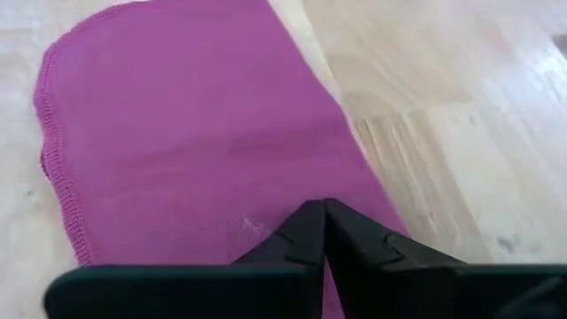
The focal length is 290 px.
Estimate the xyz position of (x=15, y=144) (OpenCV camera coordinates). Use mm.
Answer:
(-114, -8, 120)

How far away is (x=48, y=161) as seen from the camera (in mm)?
115

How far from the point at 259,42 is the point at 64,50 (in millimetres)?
89

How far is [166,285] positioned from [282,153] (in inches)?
3.37

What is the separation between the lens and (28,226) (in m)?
0.110

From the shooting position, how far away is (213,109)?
4.81 inches

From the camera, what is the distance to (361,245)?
0.064 meters

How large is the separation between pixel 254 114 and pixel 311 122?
0.079 ft

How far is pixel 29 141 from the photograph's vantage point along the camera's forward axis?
12.1cm

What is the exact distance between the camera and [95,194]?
0.367 ft

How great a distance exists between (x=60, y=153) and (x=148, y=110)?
0.126 feet

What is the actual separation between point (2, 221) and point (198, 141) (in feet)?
0.265

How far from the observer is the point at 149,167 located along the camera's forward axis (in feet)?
0.375

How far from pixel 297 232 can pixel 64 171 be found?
10.1 cm

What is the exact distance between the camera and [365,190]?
0.116 m

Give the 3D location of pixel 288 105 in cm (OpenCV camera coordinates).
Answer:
(0.1, -2.5, 12.3)

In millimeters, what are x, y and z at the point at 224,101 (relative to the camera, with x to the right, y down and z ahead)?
(-27, -27, 124)

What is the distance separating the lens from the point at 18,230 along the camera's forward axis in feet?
0.360
